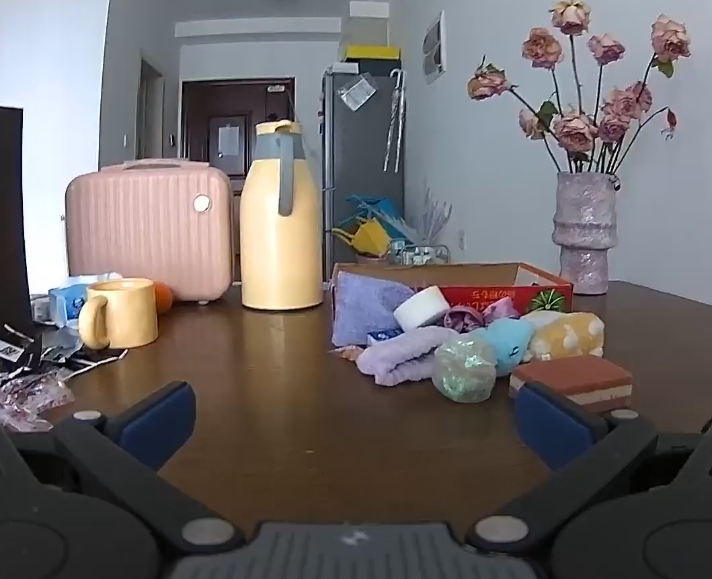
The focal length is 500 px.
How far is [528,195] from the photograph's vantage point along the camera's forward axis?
162.8 centimetres

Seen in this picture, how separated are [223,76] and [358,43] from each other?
1.67 metres

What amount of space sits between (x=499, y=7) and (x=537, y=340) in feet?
5.46

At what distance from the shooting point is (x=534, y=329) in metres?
0.53

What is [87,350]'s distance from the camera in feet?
1.85

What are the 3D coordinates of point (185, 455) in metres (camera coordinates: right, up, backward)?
(-0.129, -0.127, -0.353)

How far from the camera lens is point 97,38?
2546 millimetres

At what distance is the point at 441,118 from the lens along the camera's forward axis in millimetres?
2564

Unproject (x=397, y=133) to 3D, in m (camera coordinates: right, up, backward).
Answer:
(0.288, 1.091, -3.406)

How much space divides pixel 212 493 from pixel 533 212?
4.995 ft

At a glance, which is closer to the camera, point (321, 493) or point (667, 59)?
point (321, 493)

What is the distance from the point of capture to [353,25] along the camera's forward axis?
381.0 centimetres

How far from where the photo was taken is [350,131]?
3382 millimetres

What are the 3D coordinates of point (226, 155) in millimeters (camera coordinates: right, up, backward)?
(-1340, 1374, -4964)

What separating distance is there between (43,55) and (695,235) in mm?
3440

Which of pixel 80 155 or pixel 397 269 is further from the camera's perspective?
pixel 80 155

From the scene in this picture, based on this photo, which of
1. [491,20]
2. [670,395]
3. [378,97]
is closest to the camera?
[670,395]

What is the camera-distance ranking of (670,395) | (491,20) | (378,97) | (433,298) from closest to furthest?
(670,395), (433,298), (491,20), (378,97)

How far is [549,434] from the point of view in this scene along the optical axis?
11.0 centimetres

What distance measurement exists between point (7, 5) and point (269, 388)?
3.55 meters

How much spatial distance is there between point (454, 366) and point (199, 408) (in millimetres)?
236

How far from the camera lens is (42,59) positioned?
2501mm

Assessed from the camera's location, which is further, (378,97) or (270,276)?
(378,97)
